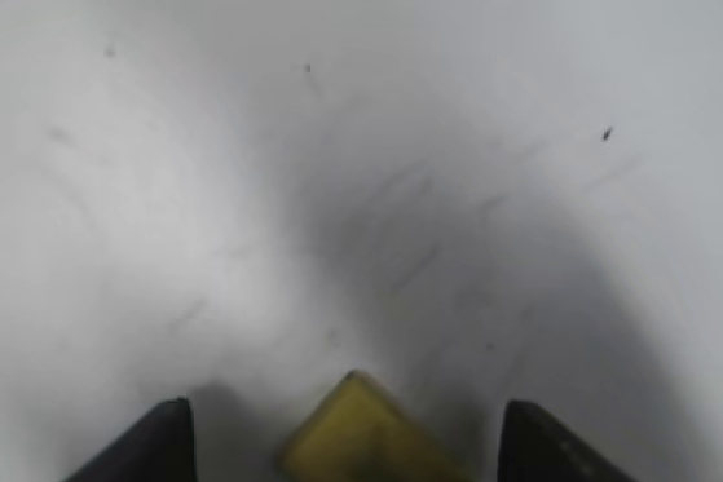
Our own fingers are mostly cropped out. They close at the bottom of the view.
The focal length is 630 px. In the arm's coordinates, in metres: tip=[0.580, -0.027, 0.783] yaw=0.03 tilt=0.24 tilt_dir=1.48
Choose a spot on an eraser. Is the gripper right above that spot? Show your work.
Eraser: pixel (377, 468)
Where the gripper would land: (346, 464)
Error right in the picture ≈ 0.006 m
Error up in the picture ≈ 0.000 m
Picture right, in the arm's axes = (cos(yaw), sin(yaw)) = (cos(0.03), sin(0.03)) = (1.000, 0.030)
Picture up, in the arm's axes = (-sin(yaw), cos(yaw)) = (-0.030, 1.000)
Move = error right * picture right + error up * picture up = 0.006 * (1.000, 0.030) + 0.000 * (-0.030, 1.000) = (0.006, 0.000) m
Target = tip + move = (0.580, -0.027) + (0.006, 0.000) = (0.586, -0.027) m
Length of the move = sqrt(0.006^2 + 0.000^2) = 0.006 m
Lined up (within 0.02 m)? 0.006 < 0.02, so yes
